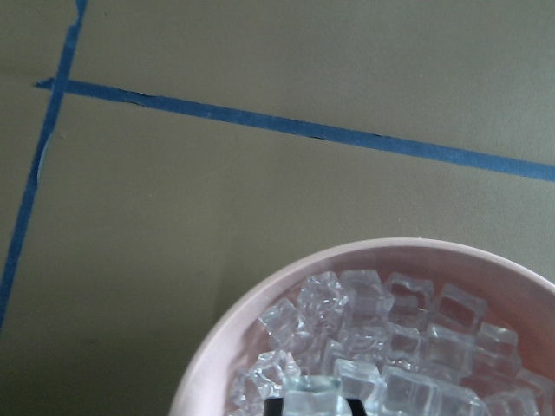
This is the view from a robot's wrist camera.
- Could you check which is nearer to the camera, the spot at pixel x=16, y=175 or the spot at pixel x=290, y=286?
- The spot at pixel x=290, y=286
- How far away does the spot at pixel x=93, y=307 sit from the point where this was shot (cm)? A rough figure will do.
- Approx. 28 cm
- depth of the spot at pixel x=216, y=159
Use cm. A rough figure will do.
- Approx. 28 cm
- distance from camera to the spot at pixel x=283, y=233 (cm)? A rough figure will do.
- Approx. 27 cm
